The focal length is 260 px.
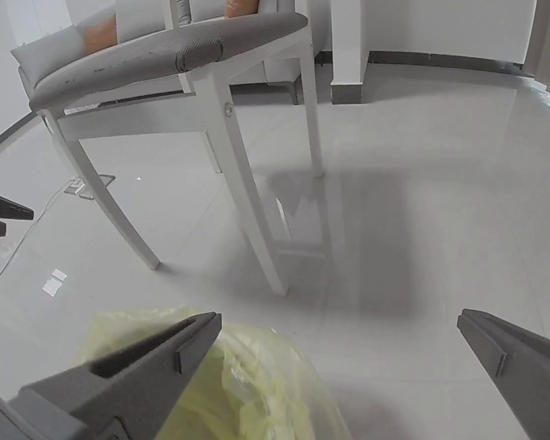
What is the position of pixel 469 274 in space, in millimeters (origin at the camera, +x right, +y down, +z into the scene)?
(379, 122, 421)

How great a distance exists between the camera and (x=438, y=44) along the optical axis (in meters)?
1.174

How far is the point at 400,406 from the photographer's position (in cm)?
32.0

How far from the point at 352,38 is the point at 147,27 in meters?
1.514

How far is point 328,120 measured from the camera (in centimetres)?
96.1

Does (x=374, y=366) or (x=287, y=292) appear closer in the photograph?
(x=374, y=366)

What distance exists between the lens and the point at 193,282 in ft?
1.880

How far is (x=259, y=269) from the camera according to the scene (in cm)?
56.1

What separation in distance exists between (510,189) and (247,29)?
75.5 cm

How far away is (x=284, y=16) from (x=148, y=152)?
0.928 meters

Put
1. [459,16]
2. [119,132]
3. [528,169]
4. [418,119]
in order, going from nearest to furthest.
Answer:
[119,132] < [528,169] < [418,119] < [459,16]

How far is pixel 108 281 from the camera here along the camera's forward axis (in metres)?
0.624

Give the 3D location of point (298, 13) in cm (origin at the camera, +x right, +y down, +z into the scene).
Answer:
(2.8, -40.6, 41.8)

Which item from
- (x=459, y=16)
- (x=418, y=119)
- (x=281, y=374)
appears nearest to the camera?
(x=281, y=374)

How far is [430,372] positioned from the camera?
33.8 cm

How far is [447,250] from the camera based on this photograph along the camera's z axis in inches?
18.59

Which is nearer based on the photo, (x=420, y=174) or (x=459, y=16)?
(x=420, y=174)

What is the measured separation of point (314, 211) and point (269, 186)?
174 millimetres

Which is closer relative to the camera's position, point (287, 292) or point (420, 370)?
point (420, 370)

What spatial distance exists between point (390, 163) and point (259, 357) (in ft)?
2.215

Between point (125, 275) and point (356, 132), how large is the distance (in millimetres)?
842

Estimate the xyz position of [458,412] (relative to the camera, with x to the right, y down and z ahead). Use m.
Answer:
(0.255, 0.309, 0.282)

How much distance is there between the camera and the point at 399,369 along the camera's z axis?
0.358 metres
